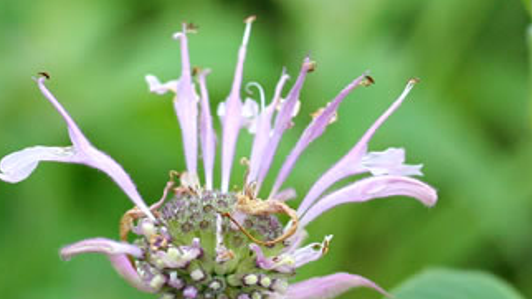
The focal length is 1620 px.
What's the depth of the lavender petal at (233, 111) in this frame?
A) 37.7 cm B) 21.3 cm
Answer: B
